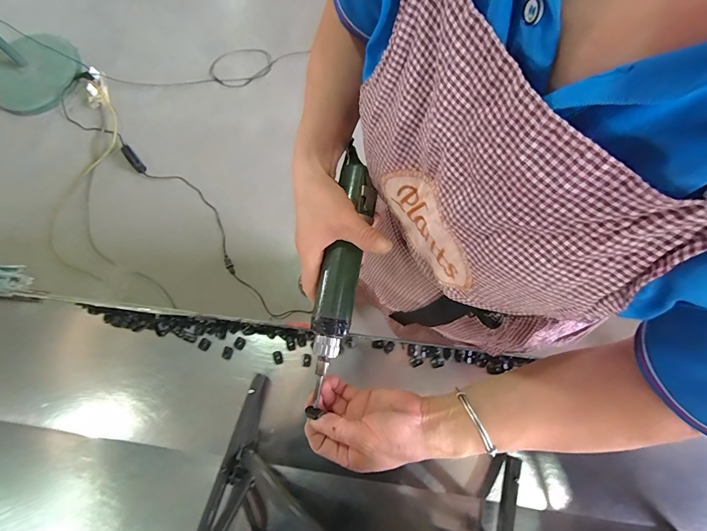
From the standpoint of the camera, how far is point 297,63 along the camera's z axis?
4.962 ft

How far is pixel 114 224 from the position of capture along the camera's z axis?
134.7 cm

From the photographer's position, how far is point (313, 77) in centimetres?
38.2

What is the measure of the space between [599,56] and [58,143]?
1879mm

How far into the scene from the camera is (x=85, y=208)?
4.446ft

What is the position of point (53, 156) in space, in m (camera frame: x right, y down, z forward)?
(-1.210, -0.441, 1.397)

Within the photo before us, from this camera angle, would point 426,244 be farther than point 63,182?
No

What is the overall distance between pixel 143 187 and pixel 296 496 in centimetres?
133.2

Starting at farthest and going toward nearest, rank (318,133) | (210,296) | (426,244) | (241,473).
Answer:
(210,296) > (241,473) > (318,133) > (426,244)

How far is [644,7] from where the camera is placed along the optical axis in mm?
144

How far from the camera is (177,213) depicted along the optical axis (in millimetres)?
1389

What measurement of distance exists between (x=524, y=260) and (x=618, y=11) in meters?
0.12

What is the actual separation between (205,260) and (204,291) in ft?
0.41

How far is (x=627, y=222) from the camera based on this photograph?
0.18 meters

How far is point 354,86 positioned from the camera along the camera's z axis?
377 mm

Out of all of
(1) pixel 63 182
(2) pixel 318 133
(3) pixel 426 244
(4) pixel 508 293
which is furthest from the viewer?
(1) pixel 63 182

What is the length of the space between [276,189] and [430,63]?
1284 millimetres

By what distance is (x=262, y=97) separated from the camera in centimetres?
150.2

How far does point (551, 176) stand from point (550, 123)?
0.087ft

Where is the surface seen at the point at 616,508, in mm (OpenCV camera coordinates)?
(361, 333, 502)

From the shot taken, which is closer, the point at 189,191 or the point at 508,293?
the point at 508,293

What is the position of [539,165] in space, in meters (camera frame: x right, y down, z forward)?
(0.095, -0.051, 0.185)

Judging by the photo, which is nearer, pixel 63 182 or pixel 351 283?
pixel 351 283
